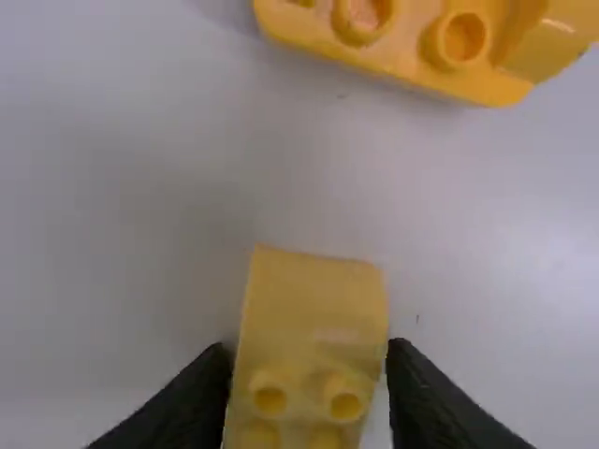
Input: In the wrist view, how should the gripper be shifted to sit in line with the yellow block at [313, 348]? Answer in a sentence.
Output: Shift 0.1 cm right and 1.8 cm up.
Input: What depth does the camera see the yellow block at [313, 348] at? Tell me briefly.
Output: Looks like 7.4 cm.
